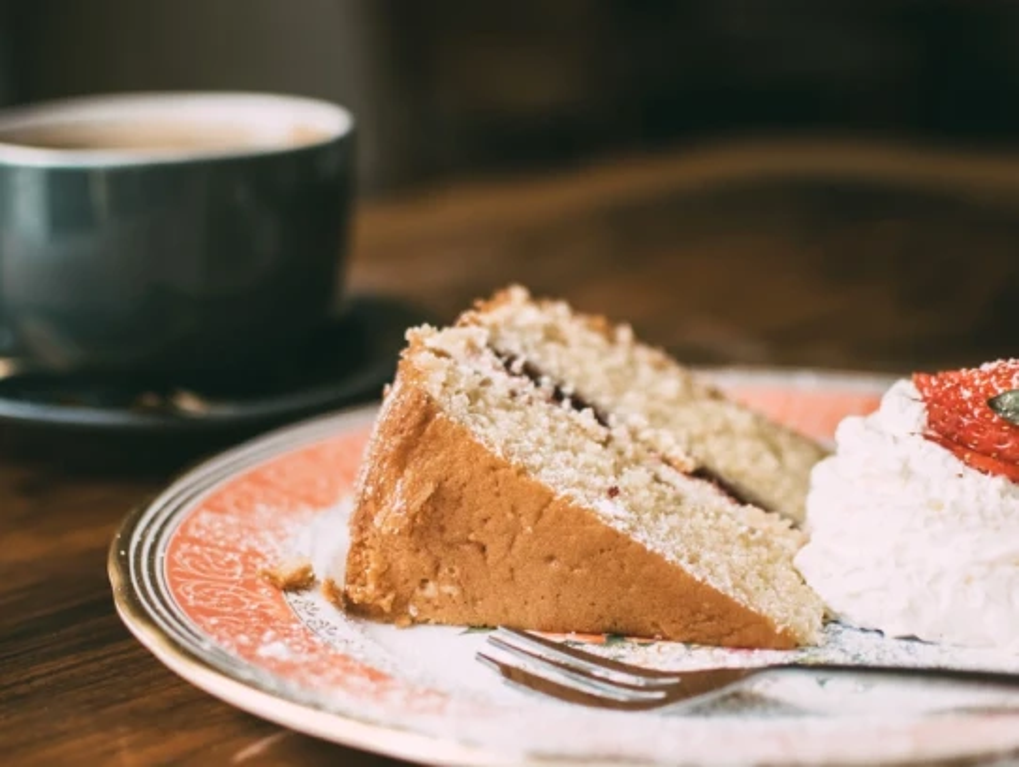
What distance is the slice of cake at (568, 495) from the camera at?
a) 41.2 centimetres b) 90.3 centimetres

a

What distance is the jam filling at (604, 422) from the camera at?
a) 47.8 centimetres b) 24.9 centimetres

a

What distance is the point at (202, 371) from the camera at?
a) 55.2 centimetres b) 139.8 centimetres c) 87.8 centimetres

a

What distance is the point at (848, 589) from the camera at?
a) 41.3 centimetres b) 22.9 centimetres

a

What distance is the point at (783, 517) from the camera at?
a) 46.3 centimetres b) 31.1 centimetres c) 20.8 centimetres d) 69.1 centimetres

a

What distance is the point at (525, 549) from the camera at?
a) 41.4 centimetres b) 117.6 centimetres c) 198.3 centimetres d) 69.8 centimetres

a

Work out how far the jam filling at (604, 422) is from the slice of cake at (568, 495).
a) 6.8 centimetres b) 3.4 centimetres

a

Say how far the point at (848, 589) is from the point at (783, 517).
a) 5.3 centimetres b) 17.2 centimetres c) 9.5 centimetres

a

